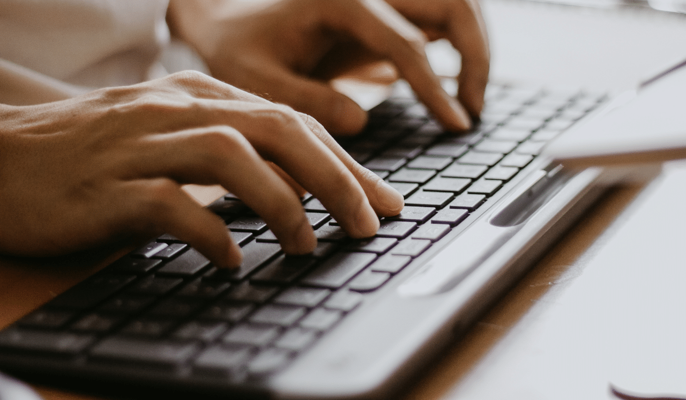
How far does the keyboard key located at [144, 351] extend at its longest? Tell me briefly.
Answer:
Maybe 3.3 cm.
